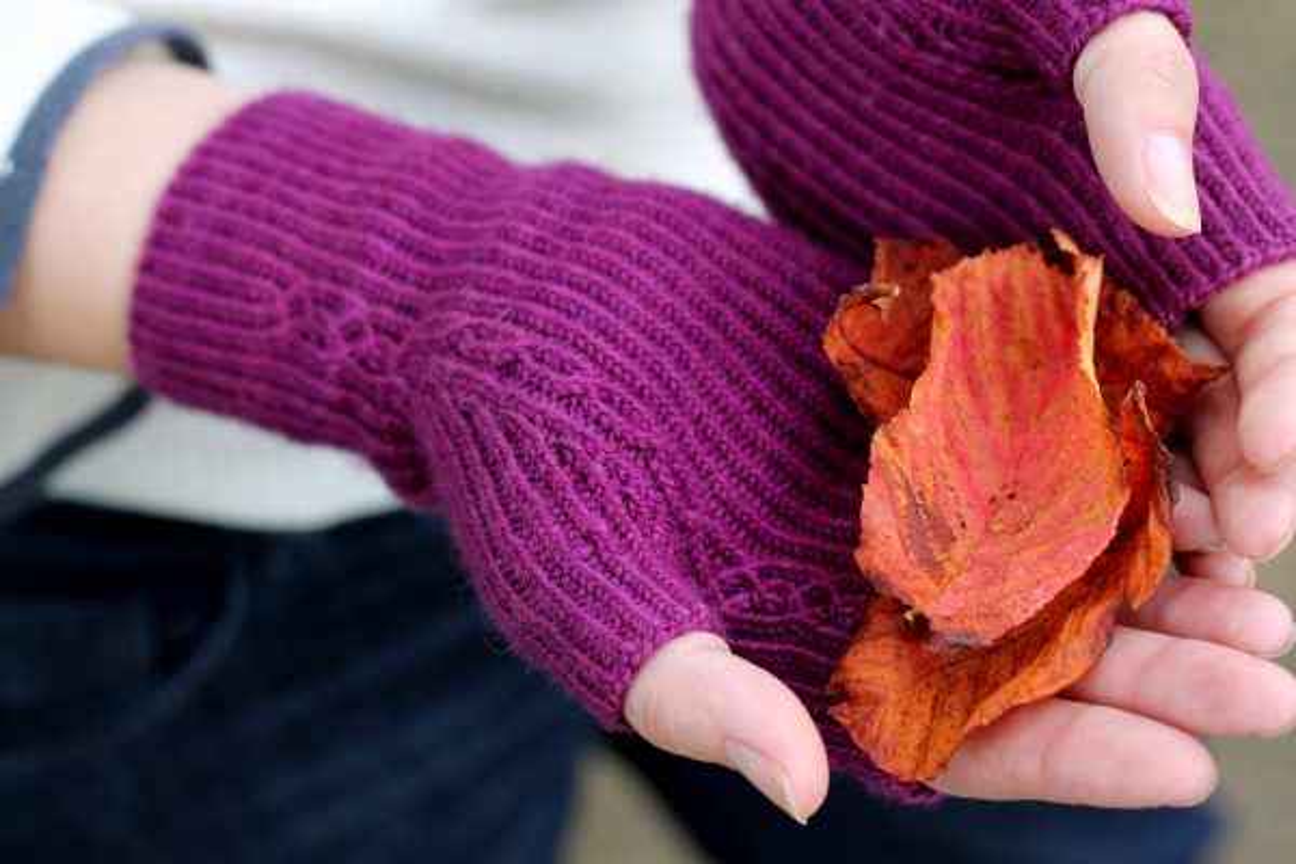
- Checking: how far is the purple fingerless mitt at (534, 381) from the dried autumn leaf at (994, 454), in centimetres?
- 8.4 cm
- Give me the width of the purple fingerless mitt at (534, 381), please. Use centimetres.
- 7.2 cm
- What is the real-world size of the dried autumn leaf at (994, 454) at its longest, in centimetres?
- 7.1 cm
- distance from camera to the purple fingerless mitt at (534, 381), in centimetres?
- 40.2 cm
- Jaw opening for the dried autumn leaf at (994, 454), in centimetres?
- 4.4 cm
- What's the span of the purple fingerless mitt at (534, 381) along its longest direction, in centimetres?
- 17.8 cm
